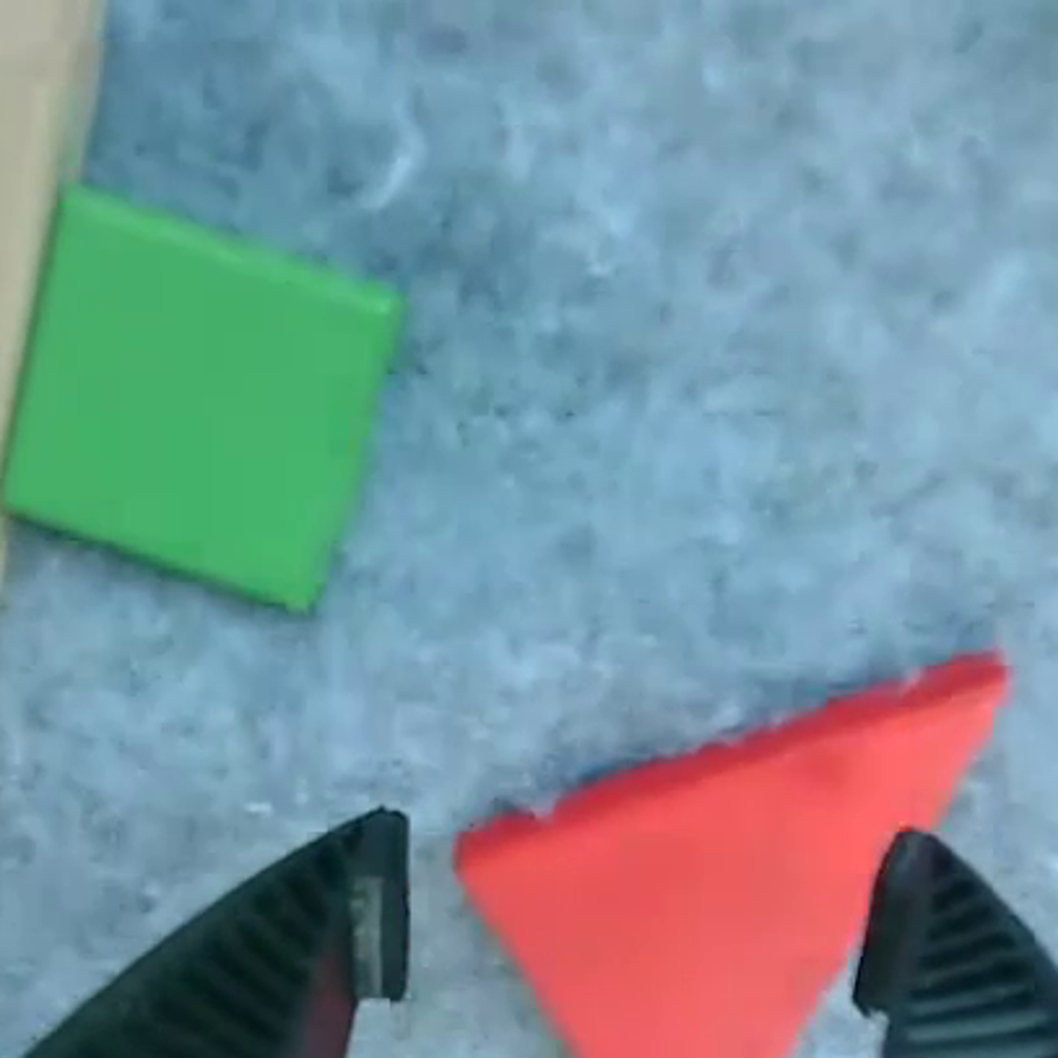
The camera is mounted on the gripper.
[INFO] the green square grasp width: 1.4 inches
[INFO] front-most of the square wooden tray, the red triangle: the square wooden tray
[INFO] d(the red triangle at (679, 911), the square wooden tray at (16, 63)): 4.4 inches
